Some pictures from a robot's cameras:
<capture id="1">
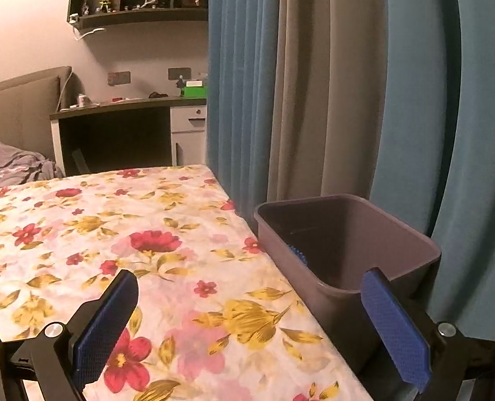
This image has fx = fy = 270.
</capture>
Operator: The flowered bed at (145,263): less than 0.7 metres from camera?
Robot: Yes.
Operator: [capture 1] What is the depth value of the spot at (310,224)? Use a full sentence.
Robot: The spot at (310,224) lies at roughly 0.49 metres from the camera.
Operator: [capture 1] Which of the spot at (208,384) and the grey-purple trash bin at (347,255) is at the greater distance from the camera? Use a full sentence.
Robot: Of the spot at (208,384) and the grey-purple trash bin at (347,255), the one with the larger depth is the grey-purple trash bin at (347,255).
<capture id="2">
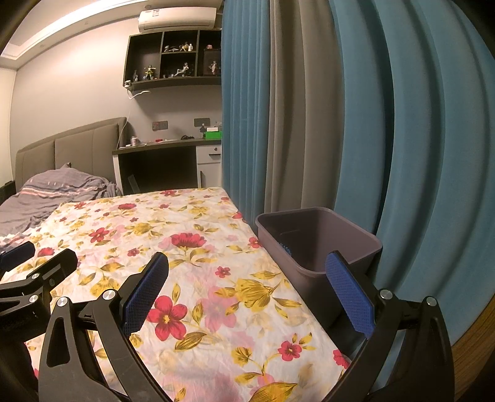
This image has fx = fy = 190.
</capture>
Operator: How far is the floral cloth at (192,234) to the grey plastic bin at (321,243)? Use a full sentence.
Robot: The segment joining the floral cloth at (192,234) and the grey plastic bin at (321,243) has a length of 0.37 metres.
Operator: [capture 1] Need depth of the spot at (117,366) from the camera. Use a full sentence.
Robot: The camera's distance to the spot at (117,366) comes out to 0.20 metres.
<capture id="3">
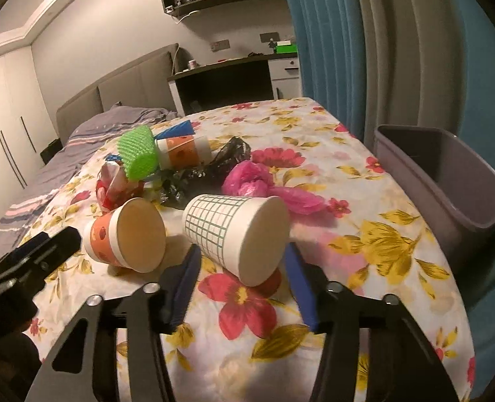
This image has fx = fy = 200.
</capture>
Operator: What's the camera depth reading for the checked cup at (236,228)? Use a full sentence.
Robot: The scene depth at the checked cup at (236,228) is 0.13 metres.
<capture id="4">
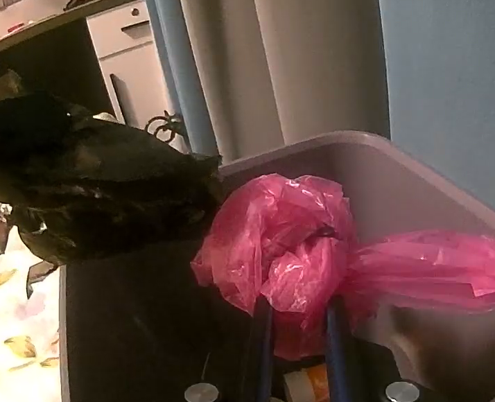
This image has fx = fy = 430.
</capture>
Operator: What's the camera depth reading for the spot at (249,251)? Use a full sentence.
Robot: The spot at (249,251) sits 0.13 metres from the camera.
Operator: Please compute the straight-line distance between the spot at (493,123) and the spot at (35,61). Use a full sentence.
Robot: A straight line from the spot at (493,123) to the spot at (35,61) would be 1.53 metres long.
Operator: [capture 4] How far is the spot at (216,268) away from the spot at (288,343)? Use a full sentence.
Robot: The actual distance between the spot at (216,268) and the spot at (288,343) is close to 0.03 metres.
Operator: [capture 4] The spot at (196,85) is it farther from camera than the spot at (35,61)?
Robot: No.
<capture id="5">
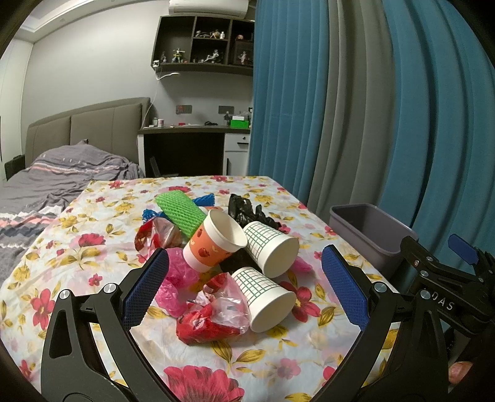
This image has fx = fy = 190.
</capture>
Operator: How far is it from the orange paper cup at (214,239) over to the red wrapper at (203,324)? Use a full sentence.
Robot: The distance separating the orange paper cup at (214,239) and the red wrapper at (203,324) is roughly 0.11 metres.
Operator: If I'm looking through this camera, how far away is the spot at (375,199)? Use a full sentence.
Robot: Looking through the camera, the spot at (375,199) is about 0.54 metres away.
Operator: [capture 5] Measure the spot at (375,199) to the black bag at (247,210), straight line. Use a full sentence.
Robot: Between the spot at (375,199) and the black bag at (247,210), the distance is 0.49 metres.
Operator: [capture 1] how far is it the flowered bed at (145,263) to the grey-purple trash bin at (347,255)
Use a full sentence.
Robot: The straight-line distance between the flowered bed at (145,263) and the grey-purple trash bin at (347,255) is 0.39 metres.
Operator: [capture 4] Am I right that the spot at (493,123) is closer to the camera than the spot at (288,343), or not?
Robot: No.
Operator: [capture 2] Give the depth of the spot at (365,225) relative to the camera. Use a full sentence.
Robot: From where the picture was taken, the spot at (365,225) is about 0.39 metres away.
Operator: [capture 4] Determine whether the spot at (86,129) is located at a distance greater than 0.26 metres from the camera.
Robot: No.
